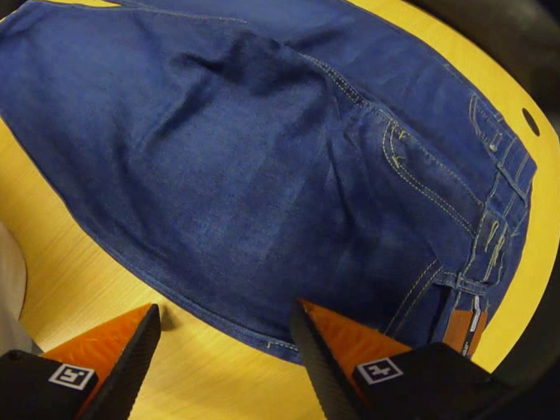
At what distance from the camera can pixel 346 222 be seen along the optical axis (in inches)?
6.04

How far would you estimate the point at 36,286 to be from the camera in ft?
0.397

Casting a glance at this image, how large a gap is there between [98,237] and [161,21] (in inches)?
8.44

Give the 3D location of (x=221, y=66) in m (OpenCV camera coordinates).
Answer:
(-0.036, -0.112, 0.155)

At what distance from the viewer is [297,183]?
0.154 meters

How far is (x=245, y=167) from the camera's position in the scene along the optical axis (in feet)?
0.500

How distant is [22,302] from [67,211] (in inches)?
3.83

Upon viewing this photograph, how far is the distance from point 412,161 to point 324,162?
2.50 inches

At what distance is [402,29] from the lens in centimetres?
20.3

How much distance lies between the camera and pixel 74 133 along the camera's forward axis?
0.456 ft

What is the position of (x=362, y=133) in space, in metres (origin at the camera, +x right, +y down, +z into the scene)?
(0.056, -0.055, 0.163)

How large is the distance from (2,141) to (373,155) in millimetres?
306

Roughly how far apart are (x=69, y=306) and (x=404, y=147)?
25.6 cm

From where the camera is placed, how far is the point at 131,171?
0.142 meters

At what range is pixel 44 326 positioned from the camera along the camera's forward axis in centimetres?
11.7

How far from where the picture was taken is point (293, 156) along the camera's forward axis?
0.515 feet

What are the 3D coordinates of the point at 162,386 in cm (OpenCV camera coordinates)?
(-6.8, 13.6, 12.7)

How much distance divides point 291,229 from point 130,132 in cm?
12.4
